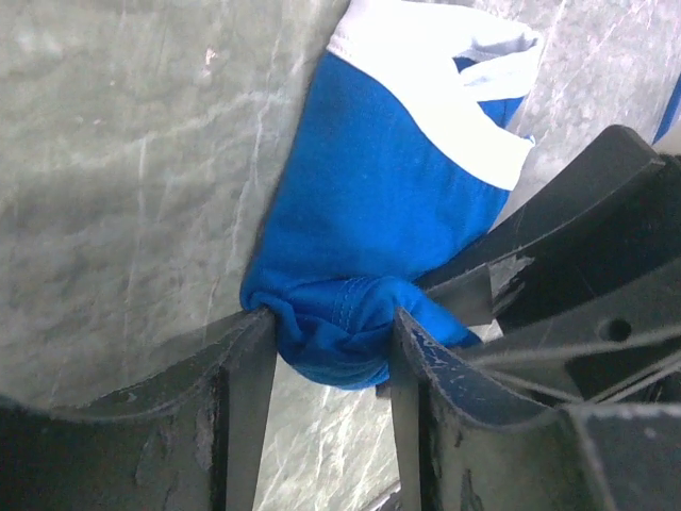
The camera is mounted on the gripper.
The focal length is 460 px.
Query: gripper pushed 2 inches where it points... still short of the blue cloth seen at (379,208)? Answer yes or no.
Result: no
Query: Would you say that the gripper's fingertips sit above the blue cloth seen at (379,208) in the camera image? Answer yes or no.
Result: no
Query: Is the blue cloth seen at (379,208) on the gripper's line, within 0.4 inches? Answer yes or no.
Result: no
